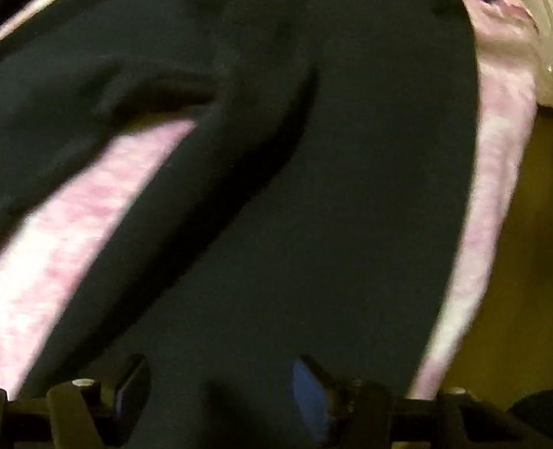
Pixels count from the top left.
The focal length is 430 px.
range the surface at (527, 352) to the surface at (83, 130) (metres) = 1.016
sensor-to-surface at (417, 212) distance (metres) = 0.253
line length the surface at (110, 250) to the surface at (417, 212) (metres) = 0.182
